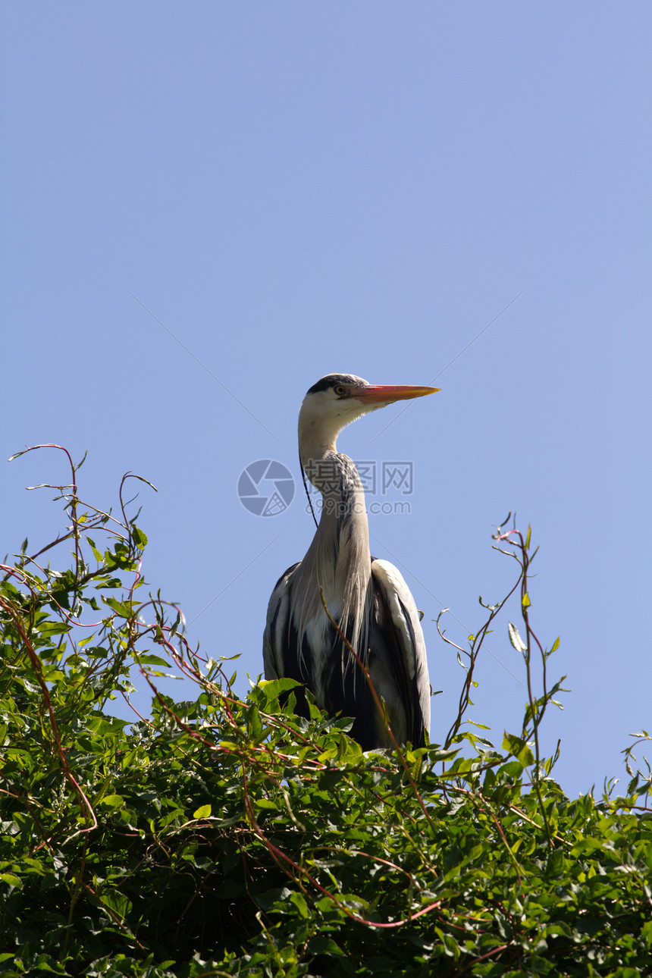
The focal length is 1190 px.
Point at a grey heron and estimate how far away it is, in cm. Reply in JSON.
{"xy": [348, 587], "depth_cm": 169.8}
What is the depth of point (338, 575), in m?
1.717
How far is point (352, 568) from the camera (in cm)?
171.4
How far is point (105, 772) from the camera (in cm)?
97.6
